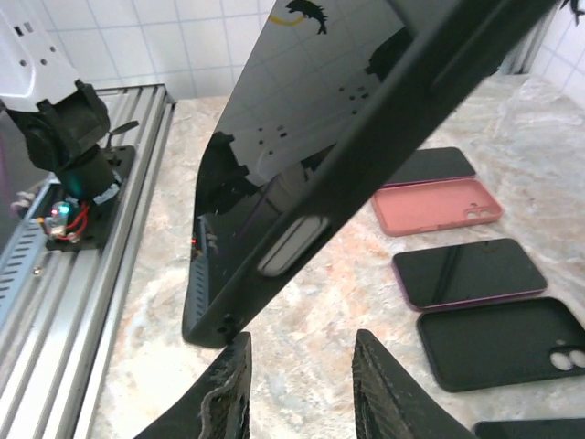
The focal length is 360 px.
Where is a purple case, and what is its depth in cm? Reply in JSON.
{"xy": [468, 273], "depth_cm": 37.3}
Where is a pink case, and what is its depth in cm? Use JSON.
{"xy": [437, 204], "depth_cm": 44.7}
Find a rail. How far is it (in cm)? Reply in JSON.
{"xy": [56, 303], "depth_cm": 37.8}
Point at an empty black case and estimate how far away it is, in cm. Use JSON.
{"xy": [504, 339], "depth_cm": 32.6}
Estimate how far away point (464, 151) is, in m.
0.53
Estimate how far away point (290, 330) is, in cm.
34.4
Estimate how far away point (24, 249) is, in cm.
42.6
